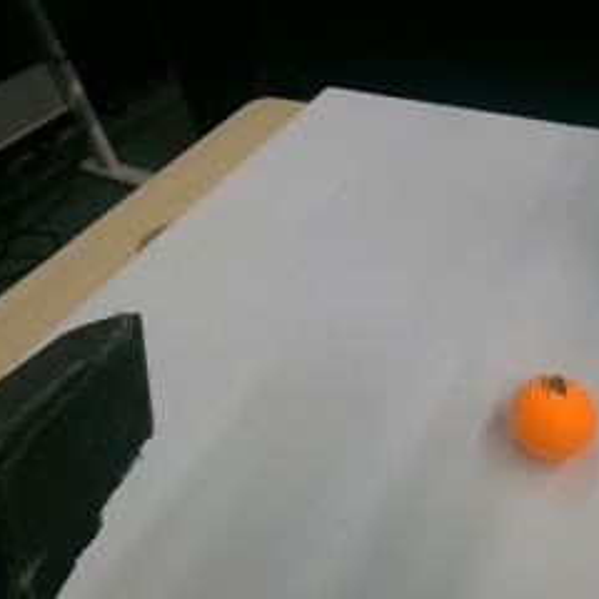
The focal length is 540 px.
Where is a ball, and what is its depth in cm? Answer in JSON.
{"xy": [552, 418], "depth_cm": 24.5}
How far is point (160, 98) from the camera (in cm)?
223.9
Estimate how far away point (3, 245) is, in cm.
161.3
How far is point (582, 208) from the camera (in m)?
0.399
